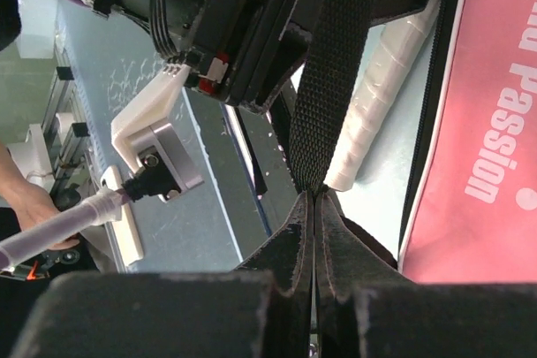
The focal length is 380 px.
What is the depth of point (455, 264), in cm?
21.9
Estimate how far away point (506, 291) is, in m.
0.03
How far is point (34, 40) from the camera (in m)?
0.79
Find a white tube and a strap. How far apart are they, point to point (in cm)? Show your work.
White tube: at (404, 32), depth ≈ 22.6 cm
Strap: at (339, 36), depth ≈ 12.2 cm
Difference across the image ≈ 5.7 cm
Depth difference = 22.6 - 12.2 = 10.4 cm
Total distance = √(difference across the image² + depth difference²) = √(5.7² + 10.4²) = 11.9 cm
